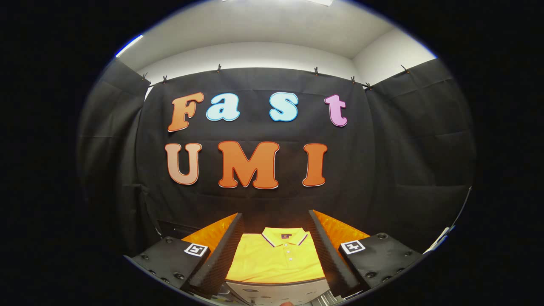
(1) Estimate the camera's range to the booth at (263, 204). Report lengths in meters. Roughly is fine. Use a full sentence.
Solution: The depth of the booth at (263, 204) is 0.83 m.
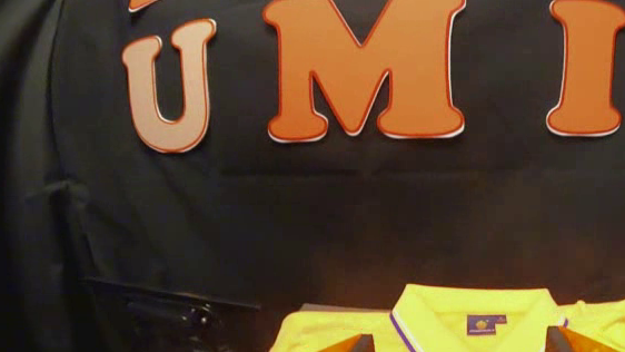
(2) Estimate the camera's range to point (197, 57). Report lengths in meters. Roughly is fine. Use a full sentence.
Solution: The depth of point (197, 57) is 0.76 m.
